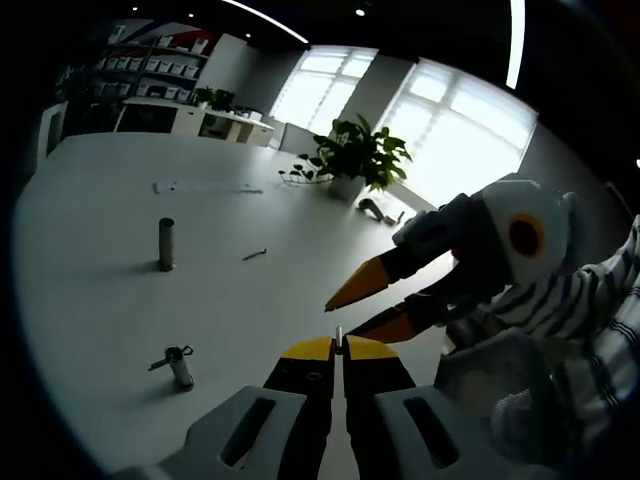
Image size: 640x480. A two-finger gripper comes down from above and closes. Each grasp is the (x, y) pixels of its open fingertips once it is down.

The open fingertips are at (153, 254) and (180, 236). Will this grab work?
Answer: Yes

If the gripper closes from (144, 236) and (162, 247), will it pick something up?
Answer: No

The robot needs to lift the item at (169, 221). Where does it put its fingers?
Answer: [[150, 243], [181, 244]]

